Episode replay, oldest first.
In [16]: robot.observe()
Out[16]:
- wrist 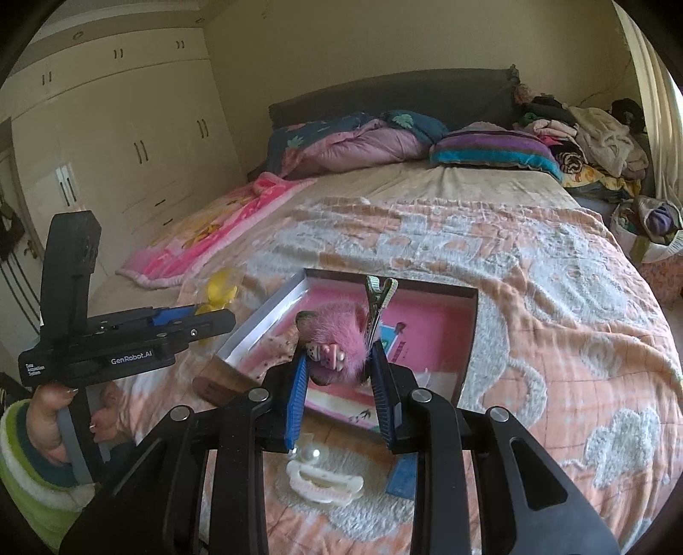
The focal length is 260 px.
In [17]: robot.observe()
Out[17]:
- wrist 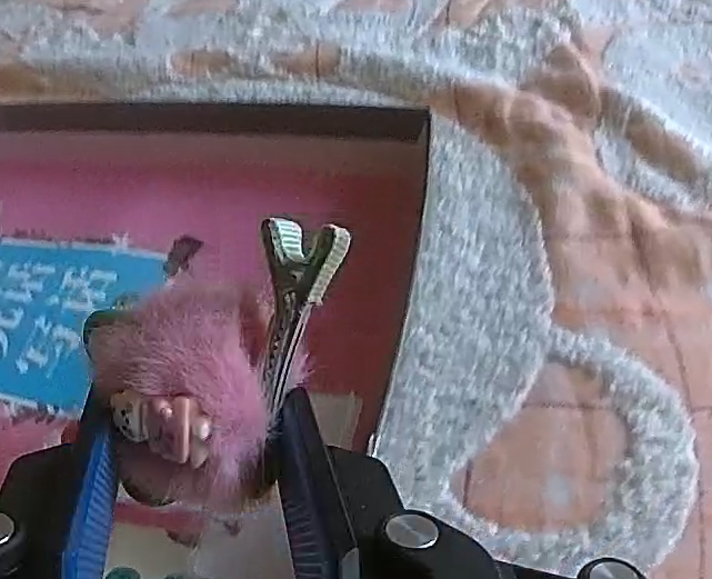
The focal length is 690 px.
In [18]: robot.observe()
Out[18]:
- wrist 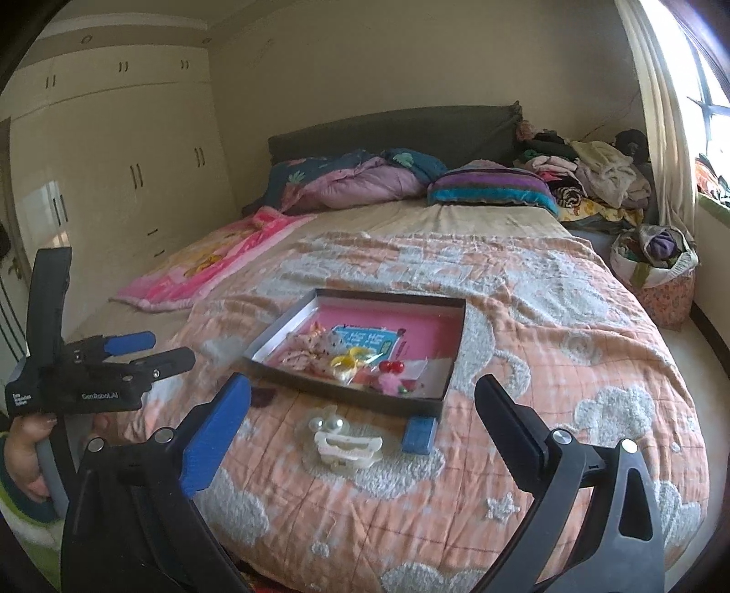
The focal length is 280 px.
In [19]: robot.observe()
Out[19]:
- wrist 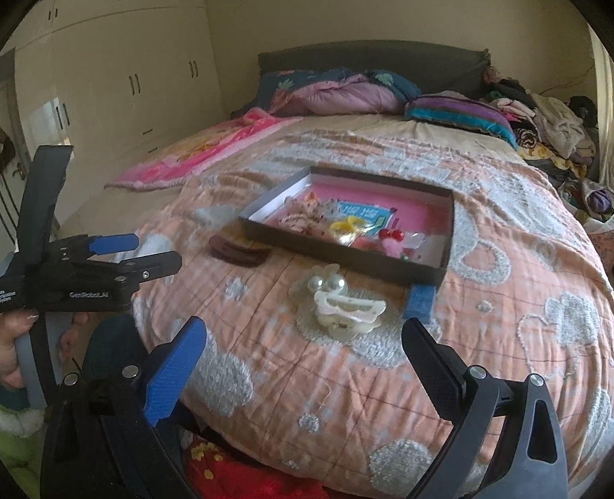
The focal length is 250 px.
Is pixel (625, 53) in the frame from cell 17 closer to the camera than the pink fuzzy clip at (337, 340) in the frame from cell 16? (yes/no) No.
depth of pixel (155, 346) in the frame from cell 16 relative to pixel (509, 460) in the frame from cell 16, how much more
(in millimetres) Approx. 76 mm.
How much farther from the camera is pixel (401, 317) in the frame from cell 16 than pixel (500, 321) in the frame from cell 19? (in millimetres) 160 mm.
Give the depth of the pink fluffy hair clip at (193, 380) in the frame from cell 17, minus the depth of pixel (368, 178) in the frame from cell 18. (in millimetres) -1297 mm.
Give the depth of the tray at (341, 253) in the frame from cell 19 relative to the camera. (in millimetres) Approx. 291 mm.
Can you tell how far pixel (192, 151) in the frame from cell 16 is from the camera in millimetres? Approx. 2107 mm.
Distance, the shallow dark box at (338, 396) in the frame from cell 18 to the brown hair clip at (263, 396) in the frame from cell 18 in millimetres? Approx. 119 mm.
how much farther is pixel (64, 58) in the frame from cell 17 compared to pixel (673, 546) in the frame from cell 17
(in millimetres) Approx. 233 mm.
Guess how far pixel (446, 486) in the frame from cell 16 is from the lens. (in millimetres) Approx. 41 mm.
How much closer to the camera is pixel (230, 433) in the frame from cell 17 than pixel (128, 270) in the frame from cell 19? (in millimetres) 25 mm.
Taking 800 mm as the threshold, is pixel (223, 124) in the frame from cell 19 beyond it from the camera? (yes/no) Yes.
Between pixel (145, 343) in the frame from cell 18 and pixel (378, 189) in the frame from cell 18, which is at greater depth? Pixel (378, 189) in the frame from cell 18.
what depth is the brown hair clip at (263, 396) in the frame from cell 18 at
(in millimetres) Approx. 368 mm.
